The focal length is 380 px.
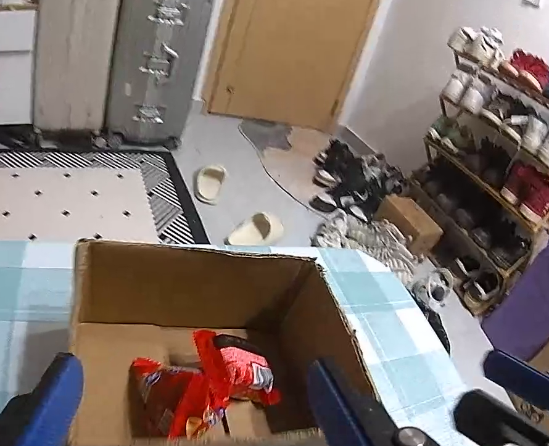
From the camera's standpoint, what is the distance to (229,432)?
0.292m

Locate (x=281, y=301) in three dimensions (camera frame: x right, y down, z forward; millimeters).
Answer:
(8, 79, 378)

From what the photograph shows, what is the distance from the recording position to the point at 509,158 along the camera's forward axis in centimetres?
162.1

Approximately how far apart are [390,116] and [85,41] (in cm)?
212.1

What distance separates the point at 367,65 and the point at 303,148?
1084 mm

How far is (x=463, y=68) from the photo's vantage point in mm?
1734

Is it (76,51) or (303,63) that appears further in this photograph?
(303,63)

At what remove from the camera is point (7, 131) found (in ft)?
4.698

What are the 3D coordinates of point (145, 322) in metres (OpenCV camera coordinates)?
(-0.125, 0.098, 0.350)

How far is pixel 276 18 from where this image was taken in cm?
230.1

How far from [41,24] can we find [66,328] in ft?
4.711

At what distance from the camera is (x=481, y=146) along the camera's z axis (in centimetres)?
176.6

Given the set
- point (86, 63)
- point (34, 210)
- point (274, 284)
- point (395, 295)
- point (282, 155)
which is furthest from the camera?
point (282, 155)

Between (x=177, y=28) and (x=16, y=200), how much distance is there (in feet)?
3.169

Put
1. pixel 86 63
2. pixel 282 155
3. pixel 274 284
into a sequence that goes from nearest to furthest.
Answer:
pixel 274 284
pixel 86 63
pixel 282 155

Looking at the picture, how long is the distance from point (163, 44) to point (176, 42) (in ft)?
0.187

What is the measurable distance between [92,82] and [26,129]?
401 mm

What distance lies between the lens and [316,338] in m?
0.340

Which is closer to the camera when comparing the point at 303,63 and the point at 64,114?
the point at 64,114

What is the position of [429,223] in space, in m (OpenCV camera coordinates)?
(0.775, -0.014, 1.787)

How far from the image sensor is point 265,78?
255.2 centimetres

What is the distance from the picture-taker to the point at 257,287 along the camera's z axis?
36.0 cm

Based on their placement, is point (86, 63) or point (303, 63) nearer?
point (86, 63)
